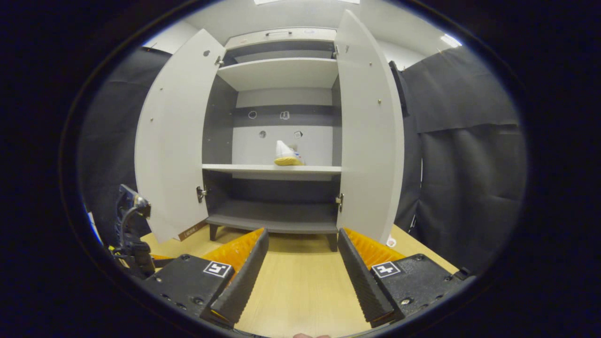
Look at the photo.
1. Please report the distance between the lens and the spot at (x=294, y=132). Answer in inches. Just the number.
28
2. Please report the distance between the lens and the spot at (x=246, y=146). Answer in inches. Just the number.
28
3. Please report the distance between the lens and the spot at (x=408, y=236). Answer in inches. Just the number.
19
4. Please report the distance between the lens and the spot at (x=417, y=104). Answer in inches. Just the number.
31
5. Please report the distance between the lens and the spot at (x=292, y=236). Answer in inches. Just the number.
22
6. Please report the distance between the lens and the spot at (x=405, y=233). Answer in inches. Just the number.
20
